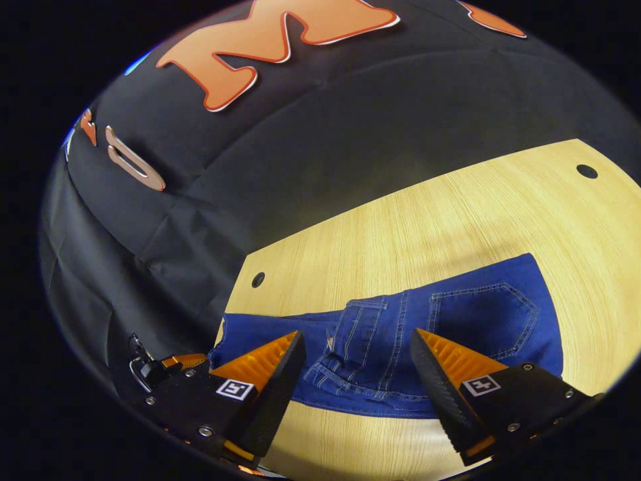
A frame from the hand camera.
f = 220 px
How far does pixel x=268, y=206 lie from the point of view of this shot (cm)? Its depth is about 54.2 centimetres.
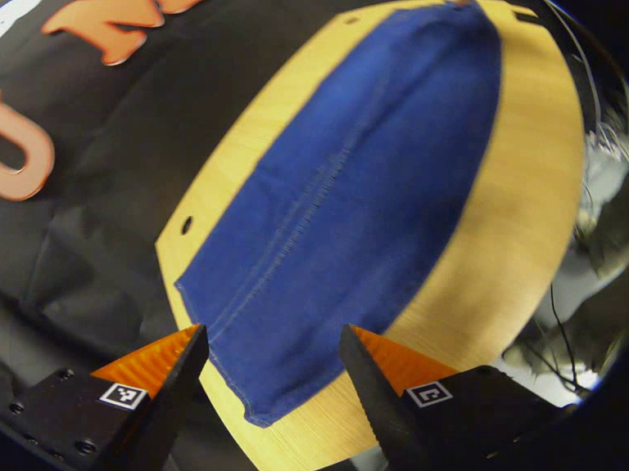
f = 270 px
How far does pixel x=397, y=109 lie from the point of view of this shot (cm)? Its depth is about 36.1 centimetres.
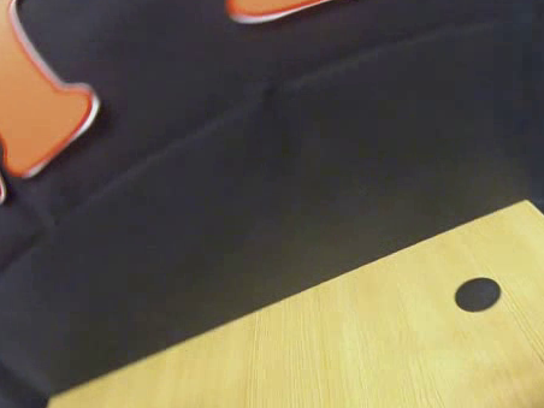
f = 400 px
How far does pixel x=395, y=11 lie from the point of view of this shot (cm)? Its depth is about 29.3 centimetres.
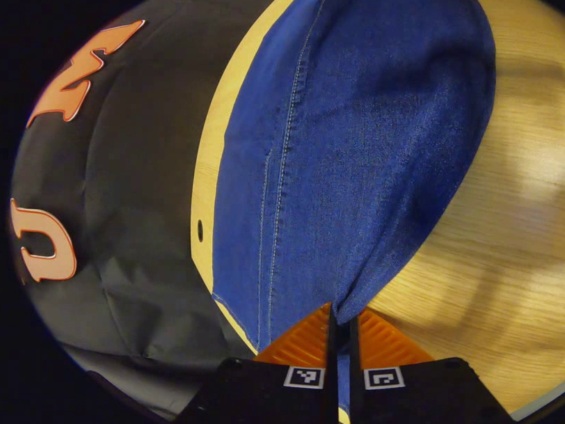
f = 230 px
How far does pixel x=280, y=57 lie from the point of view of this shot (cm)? Its depth is about 24.8 centimetres.
